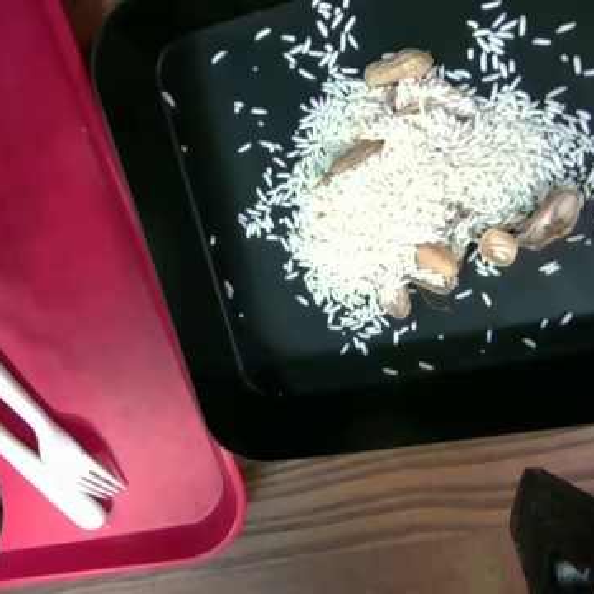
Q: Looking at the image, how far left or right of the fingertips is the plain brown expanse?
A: right: 6.7 centimetres
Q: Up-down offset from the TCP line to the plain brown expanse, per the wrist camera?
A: down: 15.4 centimetres
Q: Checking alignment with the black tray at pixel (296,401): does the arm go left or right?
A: right
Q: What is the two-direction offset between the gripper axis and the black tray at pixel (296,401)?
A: right: 1.9 centimetres / down: 8.3 centimetres
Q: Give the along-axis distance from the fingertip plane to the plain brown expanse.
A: 13.6 centimetres
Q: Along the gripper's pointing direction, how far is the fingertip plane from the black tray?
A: 14.3 centimetres
